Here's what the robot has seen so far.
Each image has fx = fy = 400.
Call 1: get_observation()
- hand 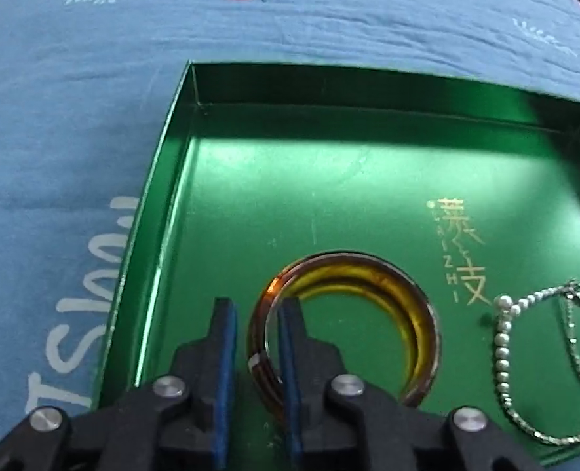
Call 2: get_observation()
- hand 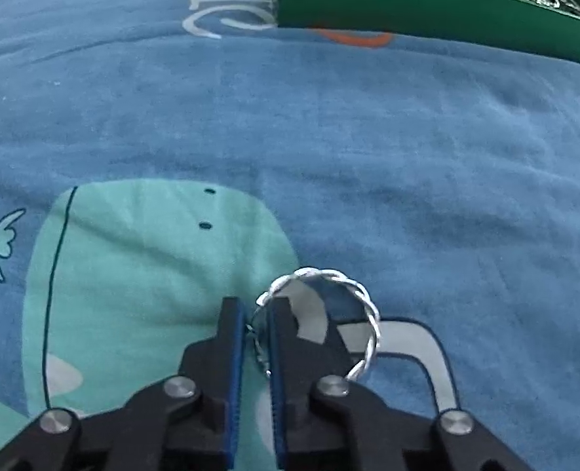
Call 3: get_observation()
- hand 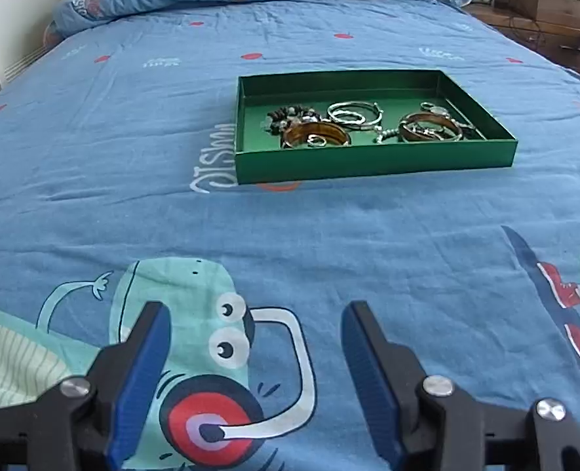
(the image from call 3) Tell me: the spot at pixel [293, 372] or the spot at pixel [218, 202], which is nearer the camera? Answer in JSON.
{"estimate": "spot at pixel [293, 372]"}

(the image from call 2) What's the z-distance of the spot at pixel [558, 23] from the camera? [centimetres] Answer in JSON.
{"estimate_cm": 17.7}

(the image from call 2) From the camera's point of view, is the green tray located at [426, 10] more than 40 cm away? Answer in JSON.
{"estimate": false}

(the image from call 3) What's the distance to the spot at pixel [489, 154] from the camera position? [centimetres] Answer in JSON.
{"estimate_cm": 38.2}

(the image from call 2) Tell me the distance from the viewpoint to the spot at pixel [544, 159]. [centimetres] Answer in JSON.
{"estimate_cm": 15.8}

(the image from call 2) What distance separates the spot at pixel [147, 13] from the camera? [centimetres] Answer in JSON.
{"estimate_cm": 18.5}

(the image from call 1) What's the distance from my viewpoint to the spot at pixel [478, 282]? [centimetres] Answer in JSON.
{"estimate_cm": 17.8}

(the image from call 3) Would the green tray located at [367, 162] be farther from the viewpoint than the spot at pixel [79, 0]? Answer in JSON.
{"estimate": false}

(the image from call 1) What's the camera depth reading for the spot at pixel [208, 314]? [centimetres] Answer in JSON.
{"estimate_cm": 16.3}

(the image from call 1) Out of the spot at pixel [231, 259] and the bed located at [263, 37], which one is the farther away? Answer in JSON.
{"estimate": "bed located at [263, 37]"}

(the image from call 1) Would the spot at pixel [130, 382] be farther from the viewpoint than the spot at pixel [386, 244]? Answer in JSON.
{"estimate": false}

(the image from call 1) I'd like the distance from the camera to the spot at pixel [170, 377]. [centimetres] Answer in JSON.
{"estimate_cm": 8.3}

